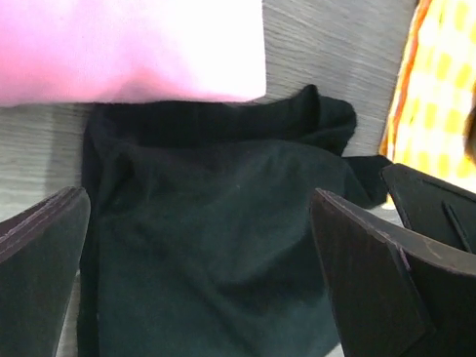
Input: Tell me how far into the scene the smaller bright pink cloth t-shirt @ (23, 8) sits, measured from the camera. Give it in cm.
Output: Around 15.0 cm.
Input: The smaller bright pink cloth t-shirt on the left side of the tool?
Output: yes
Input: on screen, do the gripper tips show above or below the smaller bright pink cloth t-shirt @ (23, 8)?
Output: In the shot, the gripper tips are below the smaller bright pink cloth t-shirt @ (23, 8).
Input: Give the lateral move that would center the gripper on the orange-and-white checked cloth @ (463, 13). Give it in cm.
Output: That's 25.8 cm to the right.
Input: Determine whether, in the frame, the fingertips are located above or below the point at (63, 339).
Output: The fingertips appear above the point at (63, 339) in the frame.
